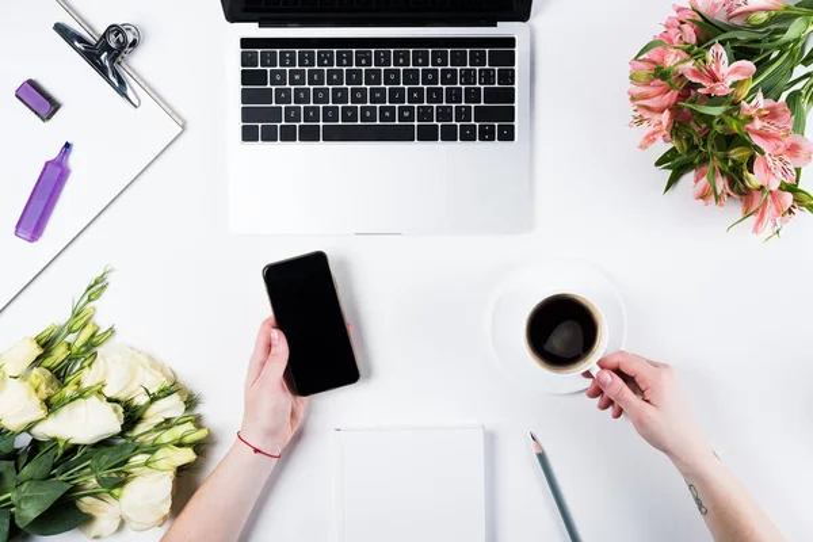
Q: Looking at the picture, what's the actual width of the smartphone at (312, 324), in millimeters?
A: 64 mm or so.
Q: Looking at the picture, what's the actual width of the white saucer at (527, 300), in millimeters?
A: 138 mm or so.
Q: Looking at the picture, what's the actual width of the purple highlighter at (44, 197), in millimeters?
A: 28 mm or so.
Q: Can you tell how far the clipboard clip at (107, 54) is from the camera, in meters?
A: About 0.932 m from the camera.
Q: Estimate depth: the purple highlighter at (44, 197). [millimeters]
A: It's 936 mm away.
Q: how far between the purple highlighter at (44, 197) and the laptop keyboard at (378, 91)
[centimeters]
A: That's roughly 35.5 cm.
